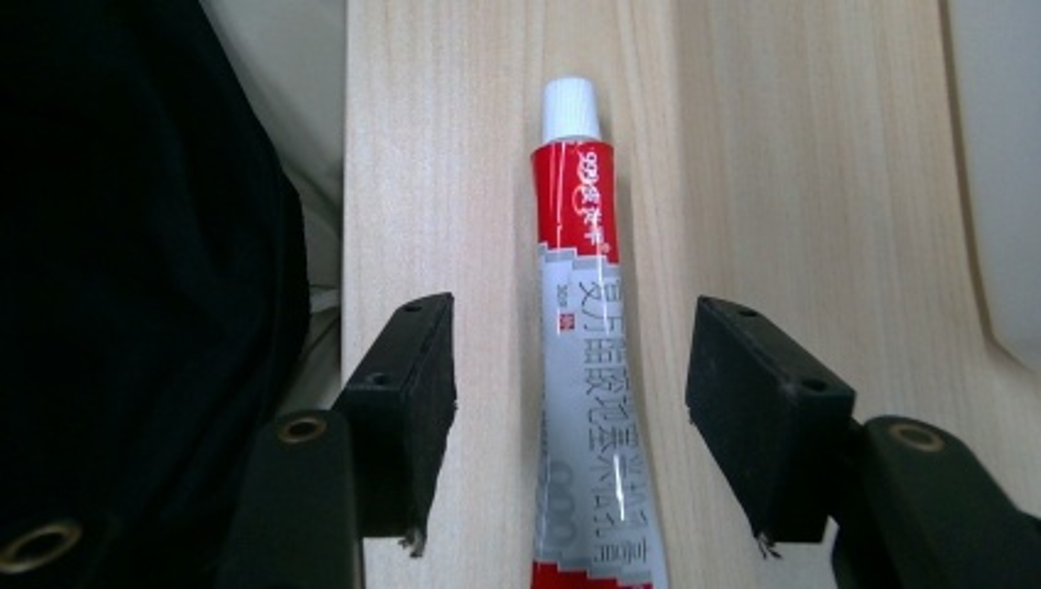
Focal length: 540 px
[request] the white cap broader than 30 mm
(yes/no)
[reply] no
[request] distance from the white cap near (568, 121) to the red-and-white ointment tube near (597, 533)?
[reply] The real-world distance between the white cap near (568, 121) and the red-and-white ointment tube near (597, 533) is approximately 99 mm.
